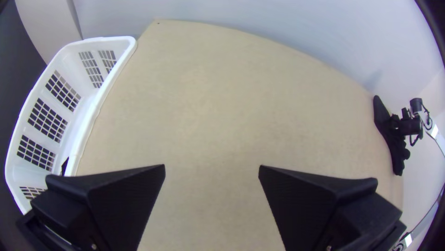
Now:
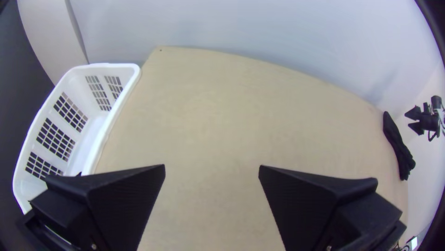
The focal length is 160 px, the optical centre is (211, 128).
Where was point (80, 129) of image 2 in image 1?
[73, 109]
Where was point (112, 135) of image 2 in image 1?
[102, 111]
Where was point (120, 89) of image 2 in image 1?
[114, 63]
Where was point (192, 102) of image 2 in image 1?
[189, 77]
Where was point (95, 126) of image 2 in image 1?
[87, 104]
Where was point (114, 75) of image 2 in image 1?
[109, 49]
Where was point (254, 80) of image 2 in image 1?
[256, 58]
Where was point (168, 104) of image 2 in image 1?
[164, 78]
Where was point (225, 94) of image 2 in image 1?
[226, 71]
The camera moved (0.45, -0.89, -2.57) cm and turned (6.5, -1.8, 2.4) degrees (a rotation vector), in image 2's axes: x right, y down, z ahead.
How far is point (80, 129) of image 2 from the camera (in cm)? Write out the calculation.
Match in image 1: (73, 109)
Lens distortion: too large to triangulate
Estimated depth ≈ 53.5 cm
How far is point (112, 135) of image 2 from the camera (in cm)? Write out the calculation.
Match in image 1: (102, 111)
Lens distortion: too large to triangulate
Estimated depth ≈ 30.3 cm
